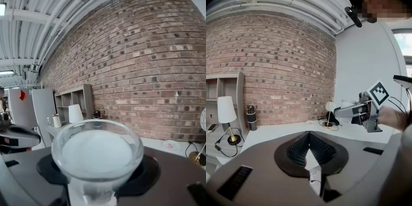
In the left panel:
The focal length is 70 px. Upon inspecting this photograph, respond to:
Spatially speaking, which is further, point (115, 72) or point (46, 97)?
point (46, 97)

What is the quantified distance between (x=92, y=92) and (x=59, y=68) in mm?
1077

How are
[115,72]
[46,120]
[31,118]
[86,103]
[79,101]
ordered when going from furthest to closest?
[46,120], [31,118], [79,101], [86,103], [115,72]

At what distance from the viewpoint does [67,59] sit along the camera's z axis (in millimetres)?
1150

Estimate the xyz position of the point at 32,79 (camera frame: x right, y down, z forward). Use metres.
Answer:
(-3.818, -1.342, 2.891)

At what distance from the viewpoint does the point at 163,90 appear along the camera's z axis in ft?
1.60

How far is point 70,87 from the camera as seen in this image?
1.19 meters

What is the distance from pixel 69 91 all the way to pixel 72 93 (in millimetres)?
58

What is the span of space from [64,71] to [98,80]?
0.89 metres

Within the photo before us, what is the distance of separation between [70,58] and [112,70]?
867mm

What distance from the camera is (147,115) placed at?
0.58 metres

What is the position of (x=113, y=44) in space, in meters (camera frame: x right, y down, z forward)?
(0.115, -0.605, 0.651)

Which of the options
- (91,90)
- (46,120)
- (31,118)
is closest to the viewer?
(91,90)

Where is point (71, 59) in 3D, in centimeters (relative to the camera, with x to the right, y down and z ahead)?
(-51.3, -74.1, 106.8)

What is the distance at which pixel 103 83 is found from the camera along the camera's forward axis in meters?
0.80

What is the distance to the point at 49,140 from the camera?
138.0 centimetres

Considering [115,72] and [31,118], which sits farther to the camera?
[31,118]

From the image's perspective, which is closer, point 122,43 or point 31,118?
point 122,43

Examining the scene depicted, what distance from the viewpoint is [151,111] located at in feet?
1.85

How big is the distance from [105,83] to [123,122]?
0.46 meters

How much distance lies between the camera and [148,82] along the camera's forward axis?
0.55m

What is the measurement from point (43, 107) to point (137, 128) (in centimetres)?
183.6

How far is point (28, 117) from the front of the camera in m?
1.09
